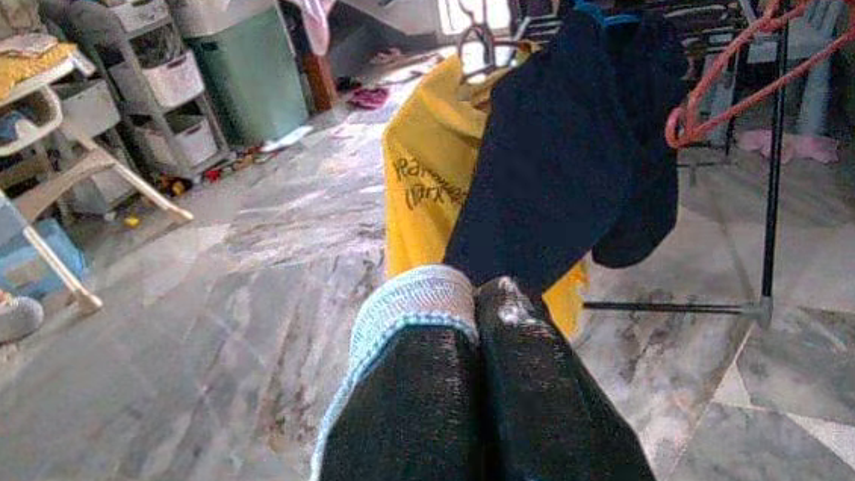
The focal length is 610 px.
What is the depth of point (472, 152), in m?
0.770
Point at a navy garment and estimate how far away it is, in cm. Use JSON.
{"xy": [572, 118], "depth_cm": 70.3}
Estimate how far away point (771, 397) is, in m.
1.083
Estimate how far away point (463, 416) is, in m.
0.064
